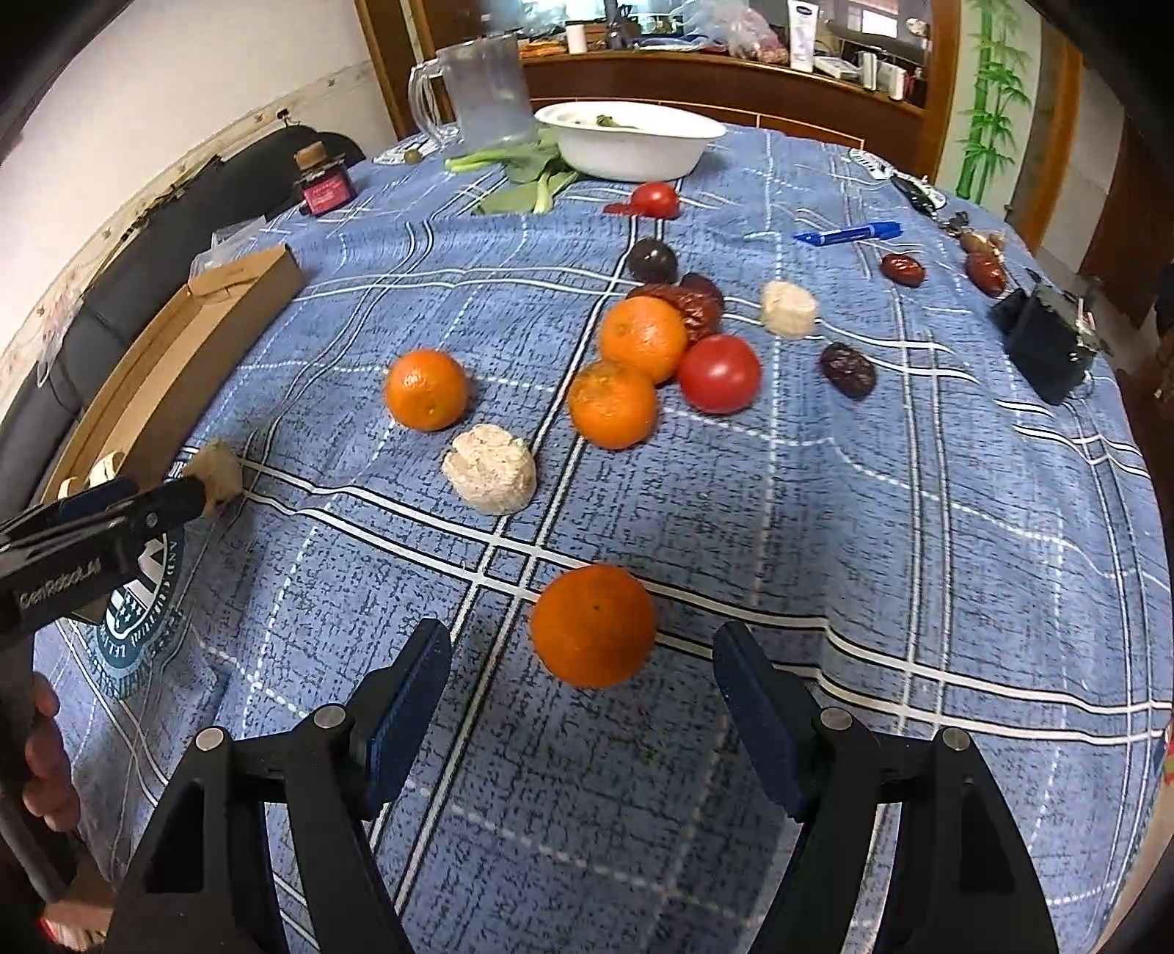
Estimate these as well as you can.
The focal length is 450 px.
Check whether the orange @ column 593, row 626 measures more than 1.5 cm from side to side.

Yes

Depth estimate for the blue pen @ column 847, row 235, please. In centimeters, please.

Around 23.0 cm.

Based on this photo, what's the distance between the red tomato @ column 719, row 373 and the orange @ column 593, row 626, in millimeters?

Around 99 mm, point to point.

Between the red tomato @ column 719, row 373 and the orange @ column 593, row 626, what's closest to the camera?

The orange is nearer.

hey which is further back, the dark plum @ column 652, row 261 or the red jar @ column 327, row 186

the red jar

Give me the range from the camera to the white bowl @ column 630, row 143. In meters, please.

Depth: 0.239 m.

